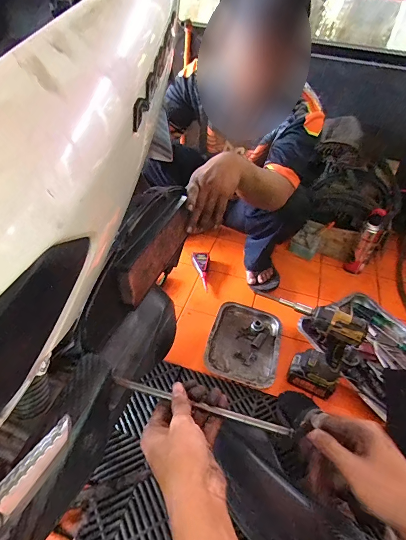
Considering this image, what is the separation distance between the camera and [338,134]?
4.079 feet

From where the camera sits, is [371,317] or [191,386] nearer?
[191,386]

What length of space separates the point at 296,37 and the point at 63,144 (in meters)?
0.793

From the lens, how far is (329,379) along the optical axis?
828 millimetres

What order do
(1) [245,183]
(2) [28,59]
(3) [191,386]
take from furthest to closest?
1. (1) [245,183]
2. (3) [191,386]
3. (2) [28,59]

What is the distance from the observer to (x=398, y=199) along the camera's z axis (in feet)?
4.733

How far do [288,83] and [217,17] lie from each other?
0.830 ft

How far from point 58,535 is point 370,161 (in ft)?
4.589

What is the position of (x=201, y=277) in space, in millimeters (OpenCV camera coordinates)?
(-6, 24, 1156)

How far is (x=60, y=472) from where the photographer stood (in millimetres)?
377

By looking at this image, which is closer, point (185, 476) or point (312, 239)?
point (185, 476)

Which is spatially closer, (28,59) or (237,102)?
(28,59)

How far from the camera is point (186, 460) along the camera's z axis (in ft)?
1.024

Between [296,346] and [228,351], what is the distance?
21.2cm

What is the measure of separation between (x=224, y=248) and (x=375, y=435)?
0.966 metres

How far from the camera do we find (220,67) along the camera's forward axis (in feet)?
3.352

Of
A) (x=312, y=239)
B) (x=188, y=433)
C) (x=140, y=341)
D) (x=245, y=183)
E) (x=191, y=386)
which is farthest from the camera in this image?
(x=312, y=239)

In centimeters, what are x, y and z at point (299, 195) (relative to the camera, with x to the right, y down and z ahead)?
(32.6, -25.1, 117.8)

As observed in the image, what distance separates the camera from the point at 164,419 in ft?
1.272

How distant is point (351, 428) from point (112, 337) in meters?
0.323

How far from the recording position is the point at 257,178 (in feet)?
2.349

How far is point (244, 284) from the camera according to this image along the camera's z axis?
45.12 inches

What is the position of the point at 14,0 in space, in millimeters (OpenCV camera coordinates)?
(-217, -311, 401)
